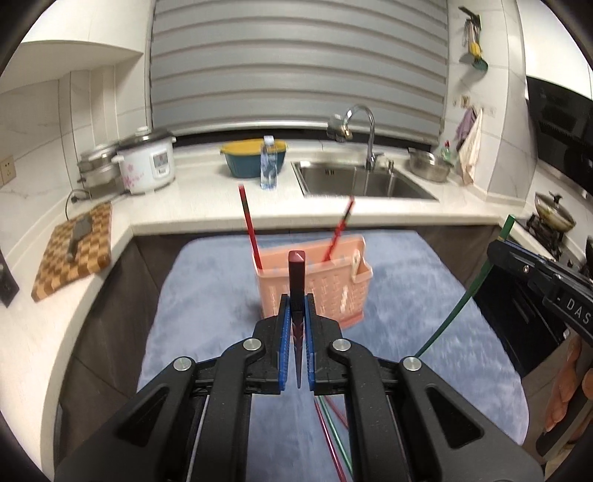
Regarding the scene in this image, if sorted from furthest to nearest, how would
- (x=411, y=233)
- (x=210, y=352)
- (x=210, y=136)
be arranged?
(x=210, y=136) → (x=411, y=233) → (x=210, y=352)

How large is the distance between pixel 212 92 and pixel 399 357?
48.71 inches

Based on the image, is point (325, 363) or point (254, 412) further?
point (254, 412)

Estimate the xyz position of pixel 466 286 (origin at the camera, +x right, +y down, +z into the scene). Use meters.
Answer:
(0.973, 0.264, 1.030)

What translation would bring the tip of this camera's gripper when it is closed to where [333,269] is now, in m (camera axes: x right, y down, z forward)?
(0.052, 0.005, 0.188)

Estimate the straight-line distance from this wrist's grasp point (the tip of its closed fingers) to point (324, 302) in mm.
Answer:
225

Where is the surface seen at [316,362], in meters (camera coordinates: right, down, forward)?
(0.007, 0.042, 0.070)

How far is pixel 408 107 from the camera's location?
104.3 cm

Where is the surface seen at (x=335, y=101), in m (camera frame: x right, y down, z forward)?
(0.196, -0.717, 1.005)

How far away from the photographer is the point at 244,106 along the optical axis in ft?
3.166

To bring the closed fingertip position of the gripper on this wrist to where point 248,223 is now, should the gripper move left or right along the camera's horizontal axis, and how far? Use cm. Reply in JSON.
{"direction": "left", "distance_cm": 6.9}

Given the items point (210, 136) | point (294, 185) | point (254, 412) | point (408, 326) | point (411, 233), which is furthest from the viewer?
point (210, 136)

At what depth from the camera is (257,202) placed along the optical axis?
695mm

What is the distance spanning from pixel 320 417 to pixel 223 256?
0.433m

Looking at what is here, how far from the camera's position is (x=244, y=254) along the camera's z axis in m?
0.565

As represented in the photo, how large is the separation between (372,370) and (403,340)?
0.369m

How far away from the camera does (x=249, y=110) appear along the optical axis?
0.981m

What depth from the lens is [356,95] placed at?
3.263 feet

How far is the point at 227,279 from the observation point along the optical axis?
49.0 centimetres

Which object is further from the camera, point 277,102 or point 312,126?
point 312,126

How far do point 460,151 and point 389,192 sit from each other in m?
0.507

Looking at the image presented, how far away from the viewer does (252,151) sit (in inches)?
37.57

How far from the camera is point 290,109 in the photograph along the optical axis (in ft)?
3.313

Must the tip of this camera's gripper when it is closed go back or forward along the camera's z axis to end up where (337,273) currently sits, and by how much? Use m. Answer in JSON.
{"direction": "forward", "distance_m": 0.194}

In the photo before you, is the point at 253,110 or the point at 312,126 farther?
the point at 312,126

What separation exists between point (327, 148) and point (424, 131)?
25.75 inches

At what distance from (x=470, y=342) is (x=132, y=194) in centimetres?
118.6
